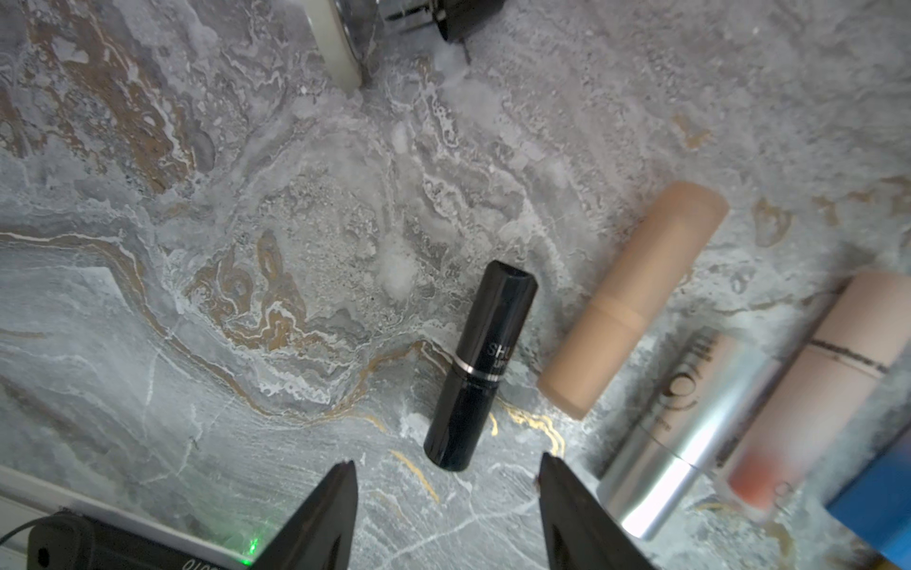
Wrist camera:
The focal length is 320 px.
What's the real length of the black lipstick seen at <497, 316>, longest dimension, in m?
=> about 0.075 metres
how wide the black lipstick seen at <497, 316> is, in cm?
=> about 1.9 centimetres
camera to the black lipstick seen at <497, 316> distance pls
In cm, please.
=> about 11.1 centimetres
